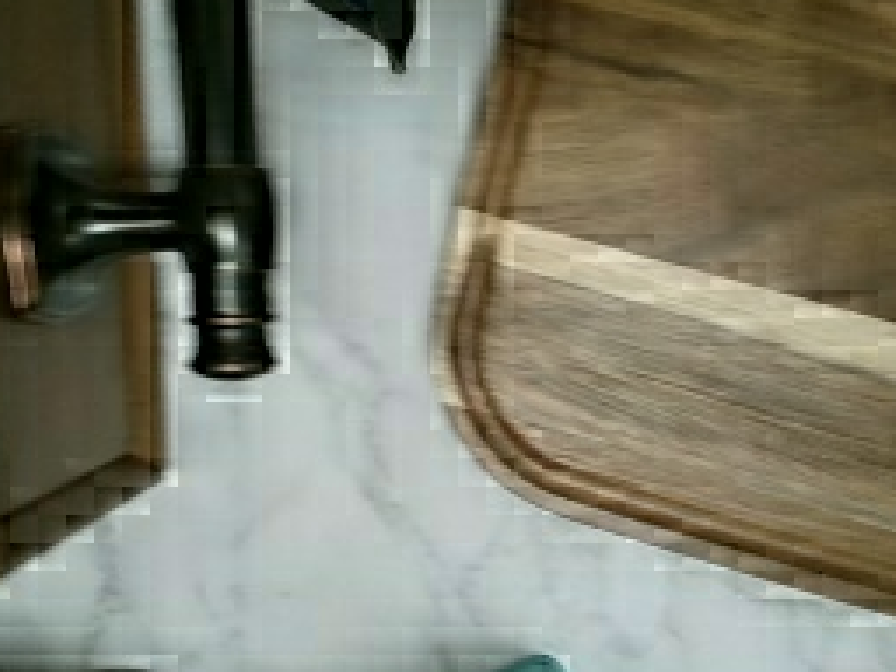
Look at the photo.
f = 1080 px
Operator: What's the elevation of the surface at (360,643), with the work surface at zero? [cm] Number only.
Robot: 0.0
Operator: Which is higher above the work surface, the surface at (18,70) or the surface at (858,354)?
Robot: surface at (18,70)
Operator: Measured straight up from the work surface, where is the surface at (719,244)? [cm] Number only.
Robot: 1.5
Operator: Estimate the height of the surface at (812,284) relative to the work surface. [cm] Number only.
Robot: 1.5
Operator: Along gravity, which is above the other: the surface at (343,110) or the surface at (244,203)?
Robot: surface at (244,203)
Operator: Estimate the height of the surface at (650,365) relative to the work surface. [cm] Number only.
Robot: 1.5
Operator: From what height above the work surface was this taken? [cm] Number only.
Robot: 36.3
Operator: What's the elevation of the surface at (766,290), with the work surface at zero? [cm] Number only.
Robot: 1.5
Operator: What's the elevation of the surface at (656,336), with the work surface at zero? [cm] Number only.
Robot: 1.5
